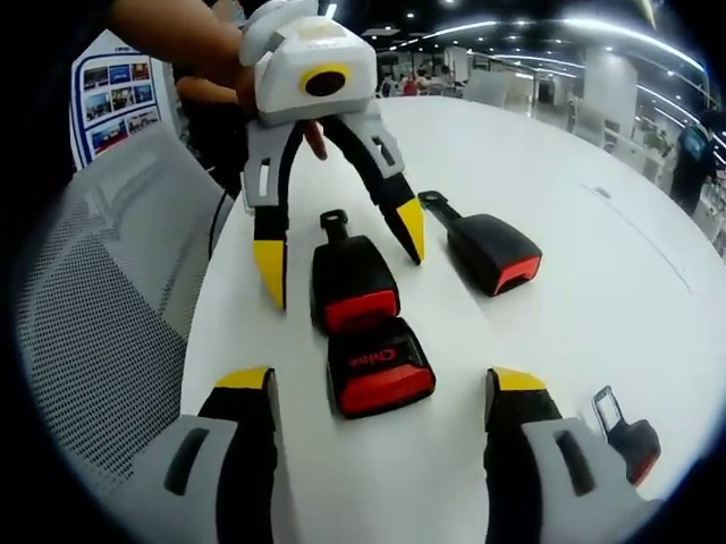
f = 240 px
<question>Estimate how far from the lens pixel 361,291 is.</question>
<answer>13.4 centimetres.</answer>
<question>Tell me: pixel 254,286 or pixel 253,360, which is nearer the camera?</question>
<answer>Pixel 253,360.</answer>
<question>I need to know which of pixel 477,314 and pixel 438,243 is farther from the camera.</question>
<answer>Pixel 438,243.</answer>
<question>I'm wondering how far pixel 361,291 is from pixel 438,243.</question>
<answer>10.4 centimetres.</answer>
